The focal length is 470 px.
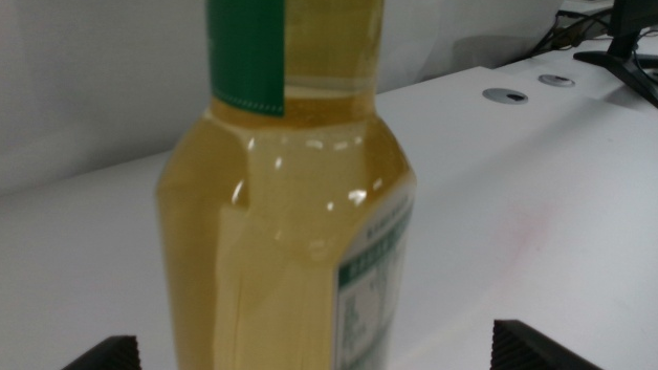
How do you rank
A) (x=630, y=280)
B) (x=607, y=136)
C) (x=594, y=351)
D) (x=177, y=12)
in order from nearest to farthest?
(x=594, y=351)
(x=630, y=280)
(x=177, y=12)
(x=607, y=136)

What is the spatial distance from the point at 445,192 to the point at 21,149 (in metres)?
0.290

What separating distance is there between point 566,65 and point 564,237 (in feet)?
1.606

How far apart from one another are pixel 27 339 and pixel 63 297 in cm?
2.7

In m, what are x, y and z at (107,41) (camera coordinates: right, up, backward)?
(-0.150, 0.097, -0.324)

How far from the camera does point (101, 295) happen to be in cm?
24.4

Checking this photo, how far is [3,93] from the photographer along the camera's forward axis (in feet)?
0.961

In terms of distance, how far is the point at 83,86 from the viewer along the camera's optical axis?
327mm

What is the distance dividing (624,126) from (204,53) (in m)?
0.406

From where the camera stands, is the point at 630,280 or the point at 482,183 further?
the point at 482,183

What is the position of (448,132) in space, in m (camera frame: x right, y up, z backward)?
(0.111, 0.048, -0.437)

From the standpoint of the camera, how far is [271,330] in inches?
8.99

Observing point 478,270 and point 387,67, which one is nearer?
point 478,270

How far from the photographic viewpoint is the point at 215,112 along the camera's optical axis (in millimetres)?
402

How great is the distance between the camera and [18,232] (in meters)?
0.280

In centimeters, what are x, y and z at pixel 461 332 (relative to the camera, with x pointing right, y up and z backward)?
(6.5, -7.3, -23.3)

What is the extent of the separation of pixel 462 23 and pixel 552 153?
289 millimetres

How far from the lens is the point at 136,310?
237 millimetres

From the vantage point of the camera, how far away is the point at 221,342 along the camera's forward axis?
0.744 ft

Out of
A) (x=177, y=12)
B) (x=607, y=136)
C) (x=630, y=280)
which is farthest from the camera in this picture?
(x=607, y=136)

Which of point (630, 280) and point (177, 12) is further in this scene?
point (177, 12)

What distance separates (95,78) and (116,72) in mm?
15

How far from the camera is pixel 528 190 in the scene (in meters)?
0.354
